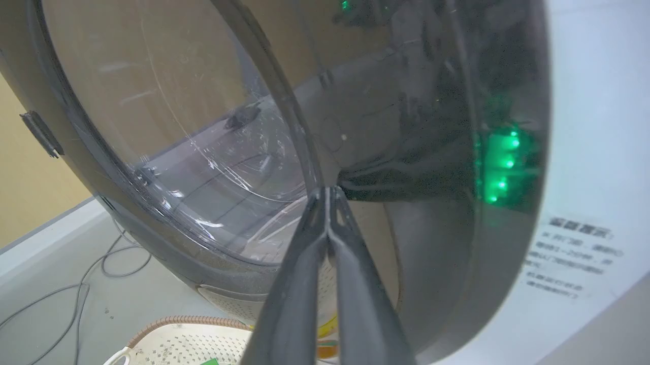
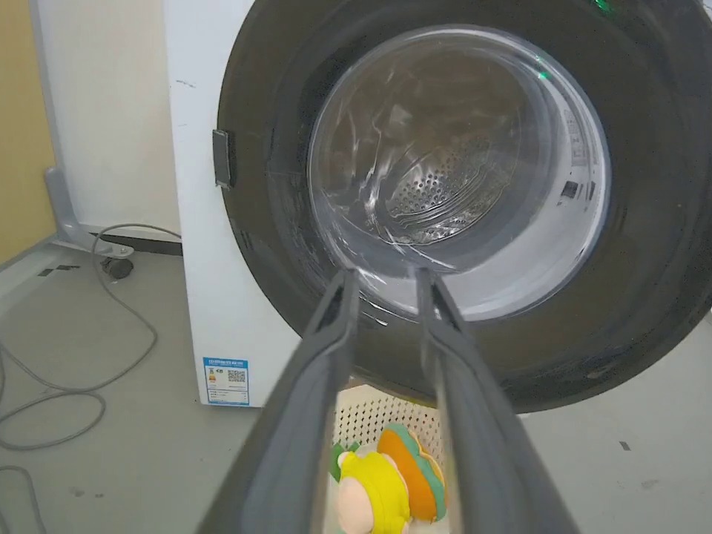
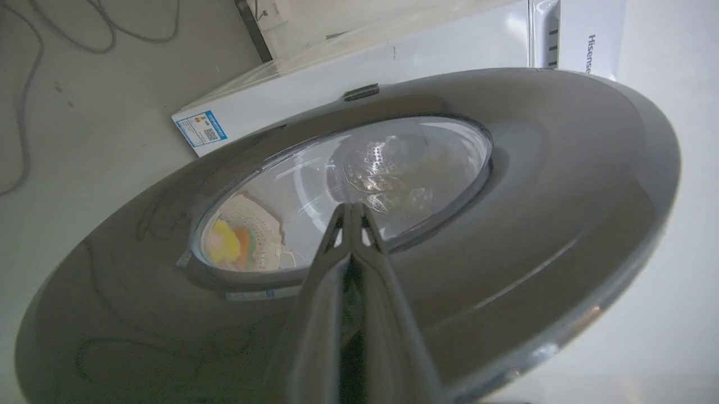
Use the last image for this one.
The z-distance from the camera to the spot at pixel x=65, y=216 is 434 millimetres.
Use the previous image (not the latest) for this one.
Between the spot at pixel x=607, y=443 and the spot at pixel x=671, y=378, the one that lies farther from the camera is the spot at pixel x=671, y=378.
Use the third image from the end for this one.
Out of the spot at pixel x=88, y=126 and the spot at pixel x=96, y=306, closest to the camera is the spot at pixel x=88, y=126.
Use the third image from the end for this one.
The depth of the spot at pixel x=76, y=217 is 853 millimetres.
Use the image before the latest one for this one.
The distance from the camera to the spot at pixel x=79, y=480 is 570 millimetres.
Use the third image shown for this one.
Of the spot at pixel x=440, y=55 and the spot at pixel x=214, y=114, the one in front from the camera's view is the spot at pixel x=440, y=55.
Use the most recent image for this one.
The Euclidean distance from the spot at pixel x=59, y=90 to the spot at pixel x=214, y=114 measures 255 millimetres.
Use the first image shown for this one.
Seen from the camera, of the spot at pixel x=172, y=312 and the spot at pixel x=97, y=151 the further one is the spot at pixel x=172, y=312.
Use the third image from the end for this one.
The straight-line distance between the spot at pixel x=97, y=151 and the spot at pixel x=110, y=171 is 28 millimetres.
